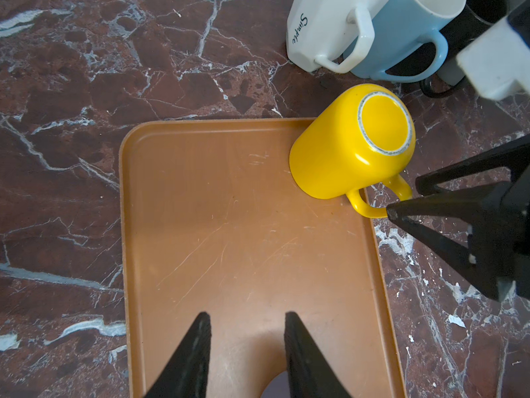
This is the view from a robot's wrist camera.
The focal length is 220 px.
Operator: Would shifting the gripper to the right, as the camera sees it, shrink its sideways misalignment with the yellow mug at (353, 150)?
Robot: Yes
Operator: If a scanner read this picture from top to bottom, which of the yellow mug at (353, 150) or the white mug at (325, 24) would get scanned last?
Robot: The yellow mug
